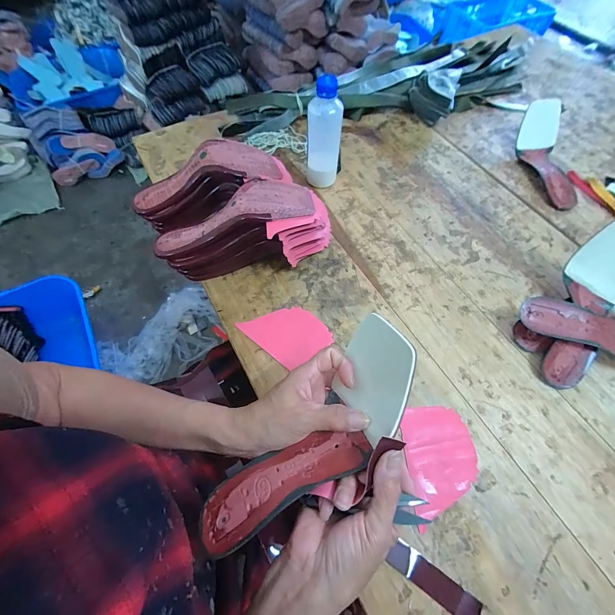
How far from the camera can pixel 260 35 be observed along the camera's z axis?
1.520 m

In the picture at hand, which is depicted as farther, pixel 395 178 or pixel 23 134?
pixel 23 134

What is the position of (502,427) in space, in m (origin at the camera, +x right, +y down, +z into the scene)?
(0.256, 0.157, 0.393)

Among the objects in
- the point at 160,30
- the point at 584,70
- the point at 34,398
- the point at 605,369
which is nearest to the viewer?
the point at 34,398

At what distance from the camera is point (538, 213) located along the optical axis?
57.6 centimetres

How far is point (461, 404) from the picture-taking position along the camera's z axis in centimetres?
40.4

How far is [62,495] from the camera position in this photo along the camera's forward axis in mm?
174

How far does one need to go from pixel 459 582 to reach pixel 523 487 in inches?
5.22

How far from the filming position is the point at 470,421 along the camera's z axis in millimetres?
394

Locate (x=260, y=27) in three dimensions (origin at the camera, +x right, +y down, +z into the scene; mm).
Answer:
(-241, -1411, 1501)

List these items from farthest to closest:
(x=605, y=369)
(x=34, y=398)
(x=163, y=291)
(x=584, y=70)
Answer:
(x=163, y=291) > (x=584, y=70) > (x=605, y=369) > (x=34, y=398)

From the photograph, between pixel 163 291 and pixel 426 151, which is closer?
pixel 426 151

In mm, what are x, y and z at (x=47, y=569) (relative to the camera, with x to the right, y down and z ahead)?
(-140, 141, 160)

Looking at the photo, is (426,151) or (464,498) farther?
(426,151)

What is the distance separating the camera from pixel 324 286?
482 millimetres

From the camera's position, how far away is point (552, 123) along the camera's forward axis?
0.637 m

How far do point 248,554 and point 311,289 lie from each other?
1.171ft

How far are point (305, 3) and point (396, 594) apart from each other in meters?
1.962

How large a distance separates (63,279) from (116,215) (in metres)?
0.480

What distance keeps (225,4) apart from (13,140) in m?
1.337

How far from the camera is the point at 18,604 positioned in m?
0.148

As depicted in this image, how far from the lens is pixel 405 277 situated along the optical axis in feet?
1.631

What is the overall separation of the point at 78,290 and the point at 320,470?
1.226 m
